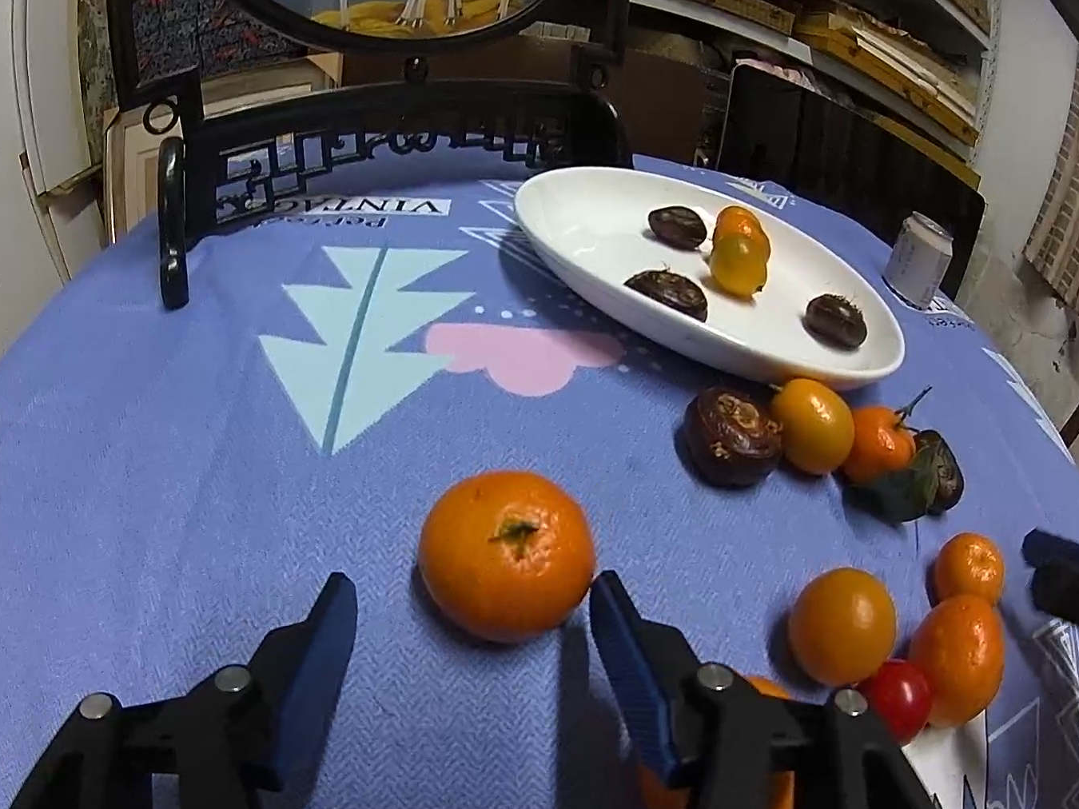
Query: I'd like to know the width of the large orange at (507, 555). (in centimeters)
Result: 4.3 cm
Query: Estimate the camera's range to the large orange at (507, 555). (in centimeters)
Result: 10.8 cm
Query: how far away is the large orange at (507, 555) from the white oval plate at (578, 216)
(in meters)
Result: 0.267 m
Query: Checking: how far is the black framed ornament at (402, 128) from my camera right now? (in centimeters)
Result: 30.0 cm
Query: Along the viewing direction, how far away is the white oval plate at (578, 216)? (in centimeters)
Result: 29.3 cm
